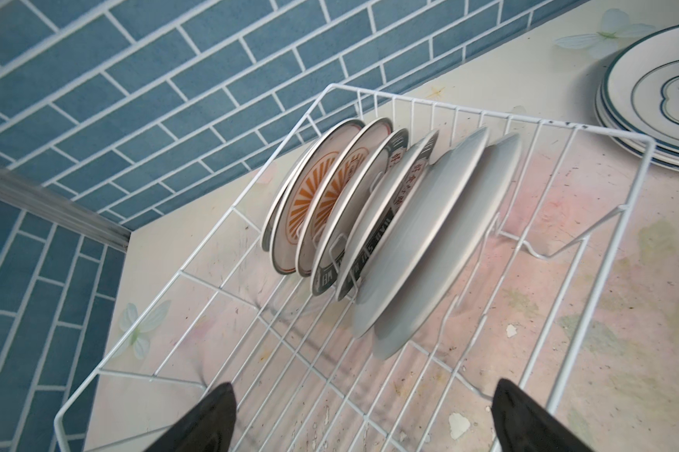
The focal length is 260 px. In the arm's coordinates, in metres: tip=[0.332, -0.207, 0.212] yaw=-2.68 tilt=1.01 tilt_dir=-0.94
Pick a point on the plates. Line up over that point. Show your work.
Plates: pixel (423, 245)
Spot straight below the gripper: (410, 398)
Offset right in the picture ≈ 0.030 m
Offset up in the picture ≈ 0.067 m
Picture right, in the arm's axes = (cos(yaw), sin(yaw)) = (cos(-2.68), sin(-2.68)) = (-0.895, -0.445)
Picture up, in the arm's axes = (-sin(yaw), cos(yaw)) = (0.445, -0.895)
Move = offset right × picture right + offset up × picture up = 0.030 × (-0.895, -0.445) + 0.067 × (0.445, -0.895) = (0.003, -0.073) m
Goal = tip + move = (0.332, -0.207) + (0.003, -0.073) = (0.335, -0.280) m
Length of the move = √(0.003² + (-0.073)²) = 0.073 m
Lined up to begin with (within 0.02 m)? 0.073 ≥ 0.02, so no
